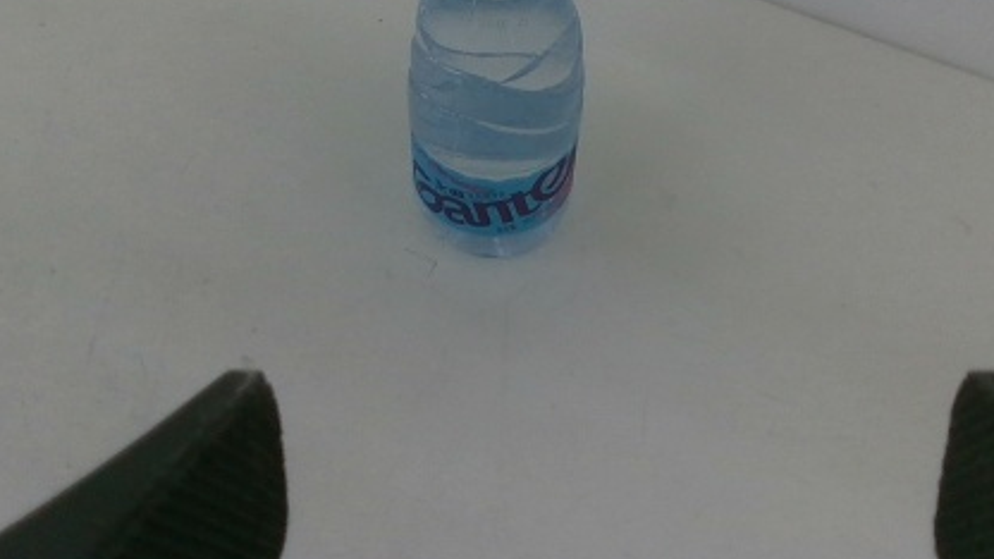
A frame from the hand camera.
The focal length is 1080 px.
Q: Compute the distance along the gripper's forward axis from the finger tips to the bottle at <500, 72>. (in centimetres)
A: 25.0
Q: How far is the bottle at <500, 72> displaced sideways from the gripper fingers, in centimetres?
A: left: 2.4
